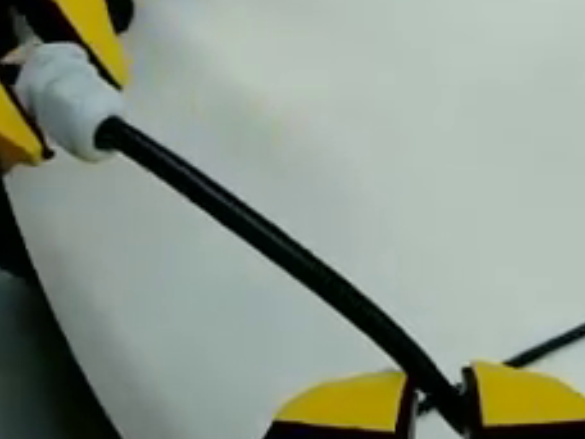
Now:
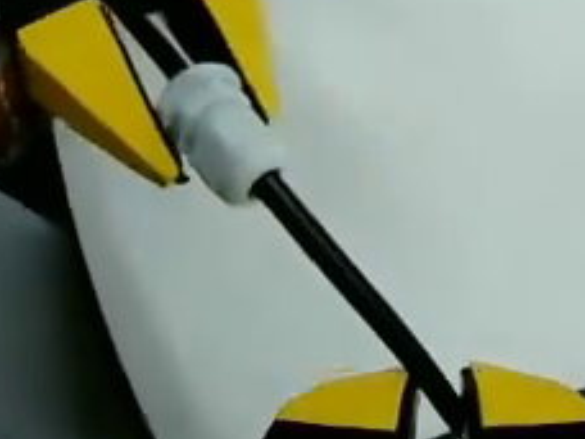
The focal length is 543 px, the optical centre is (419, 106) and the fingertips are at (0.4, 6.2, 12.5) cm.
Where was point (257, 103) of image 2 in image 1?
[105, 71]
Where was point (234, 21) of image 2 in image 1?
[76, 5]
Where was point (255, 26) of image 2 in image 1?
[98, 6]
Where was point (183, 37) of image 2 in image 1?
[39, 30]
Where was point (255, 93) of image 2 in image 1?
[102, 63]
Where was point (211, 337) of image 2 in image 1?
[172, 344]
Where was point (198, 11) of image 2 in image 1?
[45, 2]
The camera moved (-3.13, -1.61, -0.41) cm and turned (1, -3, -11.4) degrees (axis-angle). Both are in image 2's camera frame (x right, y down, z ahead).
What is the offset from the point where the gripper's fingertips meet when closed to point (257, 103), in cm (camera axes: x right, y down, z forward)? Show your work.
In image 1: (105, 71)
Lens distortion: too large to triangulate
Depth by eye ≈ 13.1 cm
Right of the camera = (x - centre x) × depth / focal length = (257 - 419) × 13.1 / 543 = -3.9 cm
Down from the camera = (y - centre y) × depth / focal length = (103 - 106) × 13.1 / 543 = -0.1 cm
Offset = (right, down, depth) - fingertips = (-3.9, -0.1, 13.1) - (0.4, 6.2, 12.5) = (-4.3, -6.3, 0.6) cm
If I closed now, would that point be between the fingertips? no
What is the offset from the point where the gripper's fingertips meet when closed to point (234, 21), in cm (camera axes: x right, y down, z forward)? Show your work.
In image 1: (76, 5)
Lens distortion: too large to triangulate
Depth by eye ≈ 13.3 cm
Right of the camera ≈ -4.8 cm
Down from the camera ≈ -2.2 cm
Offset = (right, down, depth) - fingertips = (-4.8, -2.2, 13.3) - (0.4, 6.2, 12.5) = (-5.2, -8.4, 0.8) cm
If I closed now, would that point be between the fingertips? no
